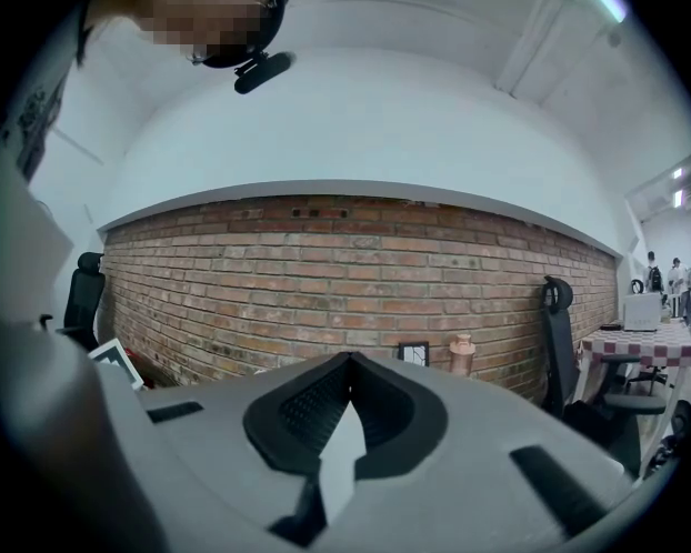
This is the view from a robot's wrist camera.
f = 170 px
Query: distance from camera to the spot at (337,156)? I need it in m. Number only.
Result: 0.518
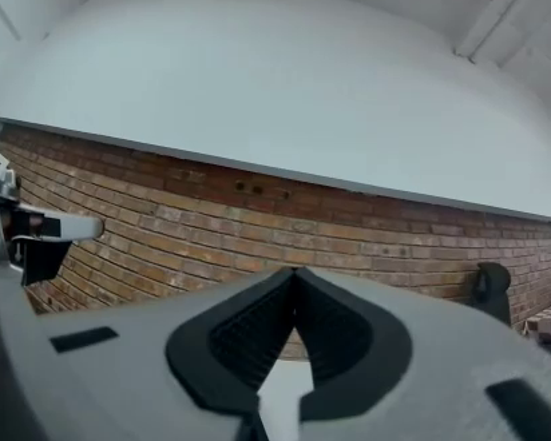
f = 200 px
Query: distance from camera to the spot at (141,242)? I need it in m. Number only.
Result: 0.765
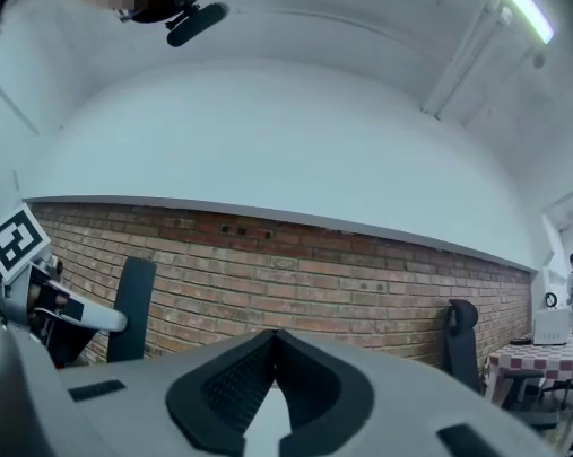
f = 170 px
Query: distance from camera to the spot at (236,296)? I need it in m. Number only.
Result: 0.620
